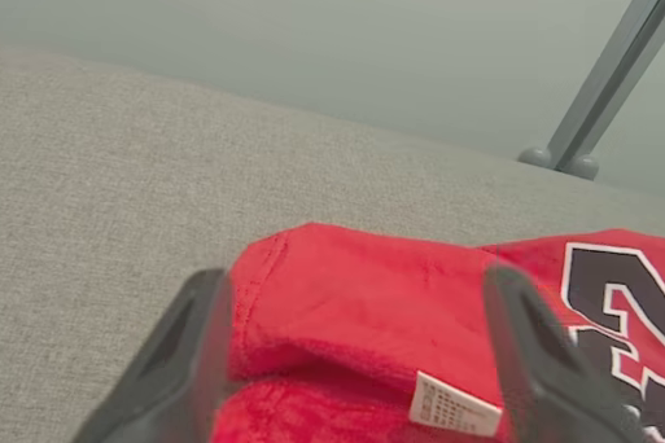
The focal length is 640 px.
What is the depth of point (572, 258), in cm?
28.5
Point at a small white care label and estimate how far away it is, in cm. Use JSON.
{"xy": [443, 408], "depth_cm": 18.9}
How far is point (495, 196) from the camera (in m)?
0.408
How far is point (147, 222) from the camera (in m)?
0.292
